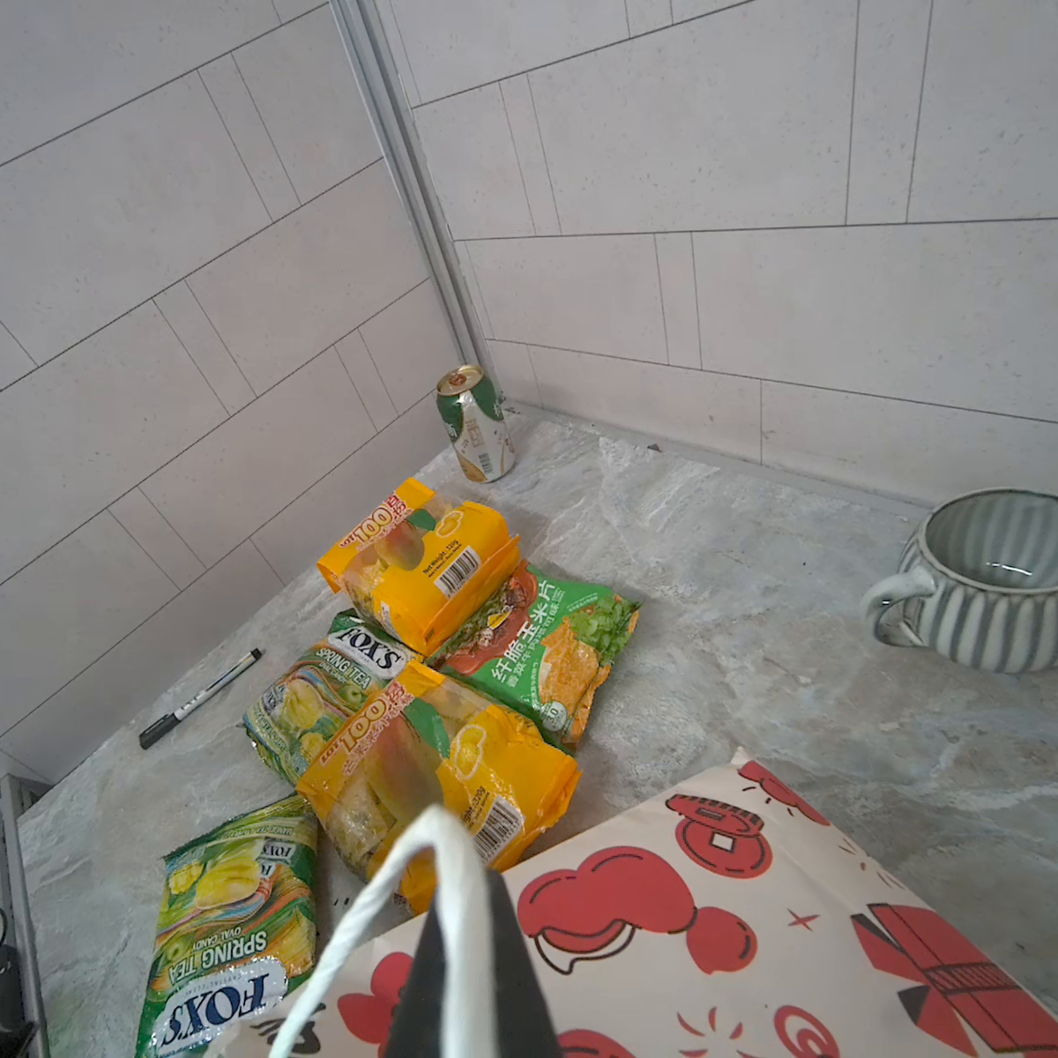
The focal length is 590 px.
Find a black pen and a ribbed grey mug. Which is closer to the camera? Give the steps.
Black pen: pixel (167, 721), depth ≈ 60.9 cm
Ribbed grey mug: pixel (1002, 592), depth ≈ 32.5 cm
Depths: 32.5 < 60.9
Closer: ribbed grey mug
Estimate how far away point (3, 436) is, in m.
0.56
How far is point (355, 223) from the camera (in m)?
0.69
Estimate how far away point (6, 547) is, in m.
0.59
